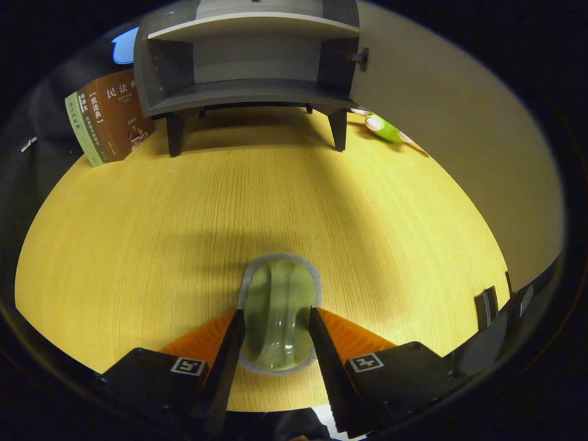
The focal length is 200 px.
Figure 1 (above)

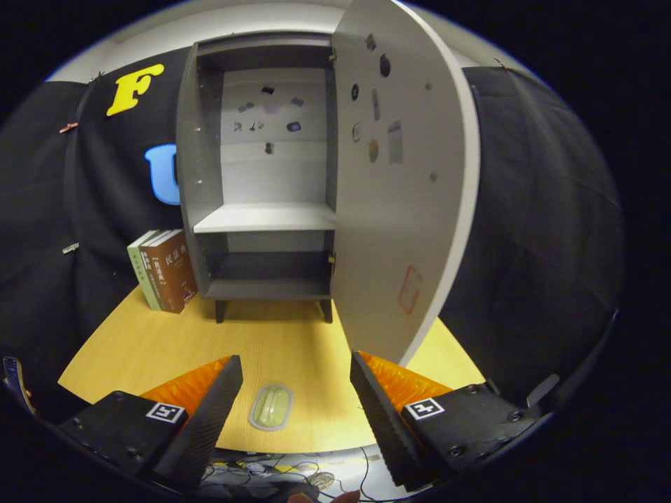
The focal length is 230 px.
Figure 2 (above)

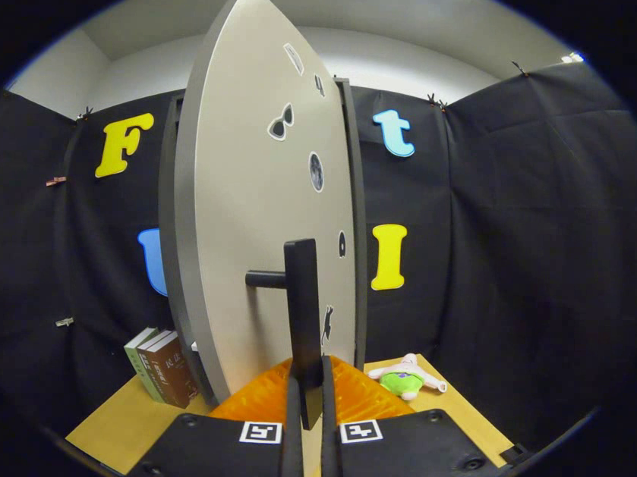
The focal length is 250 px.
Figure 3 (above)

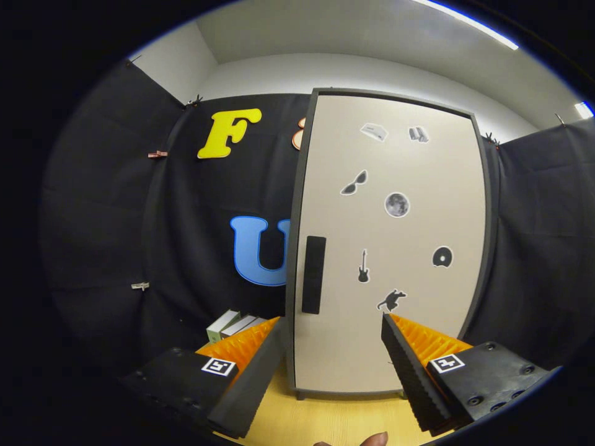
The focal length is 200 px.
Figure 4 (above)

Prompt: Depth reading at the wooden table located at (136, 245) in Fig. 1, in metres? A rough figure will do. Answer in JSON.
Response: {"result_m": 0.19}

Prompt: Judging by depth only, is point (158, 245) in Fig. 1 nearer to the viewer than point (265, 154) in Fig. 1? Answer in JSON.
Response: {"result": true}

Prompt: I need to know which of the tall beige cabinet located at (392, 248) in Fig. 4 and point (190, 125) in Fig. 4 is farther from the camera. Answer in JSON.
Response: {"result": "point (190, 125) in Fig. 4"}

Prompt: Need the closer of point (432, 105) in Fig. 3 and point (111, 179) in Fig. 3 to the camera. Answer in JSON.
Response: {"result": "point (111, 179) in Fig. 3"}

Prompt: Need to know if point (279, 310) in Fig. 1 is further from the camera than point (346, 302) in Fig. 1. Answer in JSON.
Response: {"result": false}

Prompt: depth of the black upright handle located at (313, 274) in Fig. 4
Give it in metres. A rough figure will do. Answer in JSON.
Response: {"result_m": 0.32}

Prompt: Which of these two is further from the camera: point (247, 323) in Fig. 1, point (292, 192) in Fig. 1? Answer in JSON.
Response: {"result": "point (292, 192) in Fig. 1"}

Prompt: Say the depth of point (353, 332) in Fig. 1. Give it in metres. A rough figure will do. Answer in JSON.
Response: {"result_m": 0.10}

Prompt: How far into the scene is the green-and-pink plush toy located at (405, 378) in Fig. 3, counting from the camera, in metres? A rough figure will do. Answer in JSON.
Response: {"result_m": 0.63}

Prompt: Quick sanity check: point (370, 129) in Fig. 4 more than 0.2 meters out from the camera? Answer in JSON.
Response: {"result": true}

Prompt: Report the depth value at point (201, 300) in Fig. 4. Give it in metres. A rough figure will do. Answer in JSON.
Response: {"result_m": 0.81}

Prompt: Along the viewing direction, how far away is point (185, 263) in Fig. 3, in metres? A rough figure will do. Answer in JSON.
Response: {"result_m": 0.10}

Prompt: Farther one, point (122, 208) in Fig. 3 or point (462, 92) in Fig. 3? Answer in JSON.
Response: {"result": "point (462, 92) in Fig. 3"}

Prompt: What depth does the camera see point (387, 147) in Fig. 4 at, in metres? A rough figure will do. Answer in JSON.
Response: {"result_m": 0.31}

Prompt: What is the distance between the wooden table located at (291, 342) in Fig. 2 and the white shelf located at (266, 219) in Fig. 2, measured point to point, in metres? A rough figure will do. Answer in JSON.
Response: {"result_m": 0.37}

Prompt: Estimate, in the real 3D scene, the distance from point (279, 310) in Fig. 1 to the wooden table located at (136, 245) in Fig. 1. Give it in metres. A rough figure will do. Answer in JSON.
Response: {"result_m": 0.20}

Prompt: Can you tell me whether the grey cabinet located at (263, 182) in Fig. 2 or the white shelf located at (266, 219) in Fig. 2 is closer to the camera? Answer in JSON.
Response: {"result": "white shelf"}

